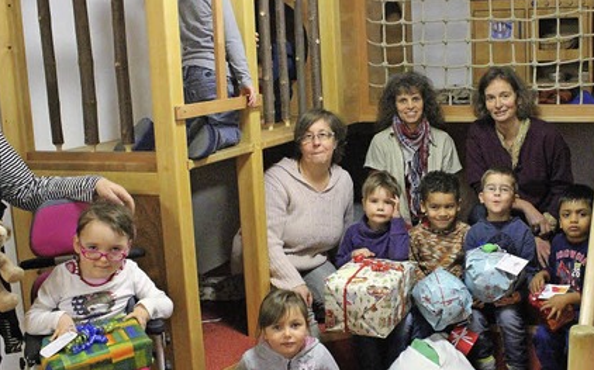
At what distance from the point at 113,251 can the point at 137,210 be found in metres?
0.41

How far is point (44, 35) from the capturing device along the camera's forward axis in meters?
3.20

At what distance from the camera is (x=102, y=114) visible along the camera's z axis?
4.22 meters

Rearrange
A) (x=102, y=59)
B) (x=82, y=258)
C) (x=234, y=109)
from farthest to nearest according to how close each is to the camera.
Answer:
(x=102, y=59), (x=234, y=109), (x=82, y=258)

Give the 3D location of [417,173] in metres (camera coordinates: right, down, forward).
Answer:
(0.56, -0.05, 4.08)

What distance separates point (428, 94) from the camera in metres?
4.12

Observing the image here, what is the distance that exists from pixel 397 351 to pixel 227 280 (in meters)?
1.02

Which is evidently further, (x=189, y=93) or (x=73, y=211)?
(x=189, y=93)

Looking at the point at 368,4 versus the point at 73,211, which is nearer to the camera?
the point at 73,211

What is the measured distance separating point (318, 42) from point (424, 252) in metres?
1.22

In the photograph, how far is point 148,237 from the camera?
3012 mm

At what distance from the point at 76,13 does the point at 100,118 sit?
1.16 metres

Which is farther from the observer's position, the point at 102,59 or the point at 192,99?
the point at 102,59

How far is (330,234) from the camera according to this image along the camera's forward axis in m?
3.78

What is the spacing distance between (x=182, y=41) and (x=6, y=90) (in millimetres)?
663

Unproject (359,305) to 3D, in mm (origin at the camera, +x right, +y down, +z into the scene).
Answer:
(229, 443, 3241)

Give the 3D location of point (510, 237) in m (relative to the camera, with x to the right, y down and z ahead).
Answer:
(0.85, 0.21, 3.50)

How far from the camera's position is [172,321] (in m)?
3.01

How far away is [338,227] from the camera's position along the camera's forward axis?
150 inches

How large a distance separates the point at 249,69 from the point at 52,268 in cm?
104

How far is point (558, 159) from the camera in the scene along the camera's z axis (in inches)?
155

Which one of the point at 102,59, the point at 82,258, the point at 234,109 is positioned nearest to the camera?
the point at 82,258

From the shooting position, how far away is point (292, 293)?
2915 mm
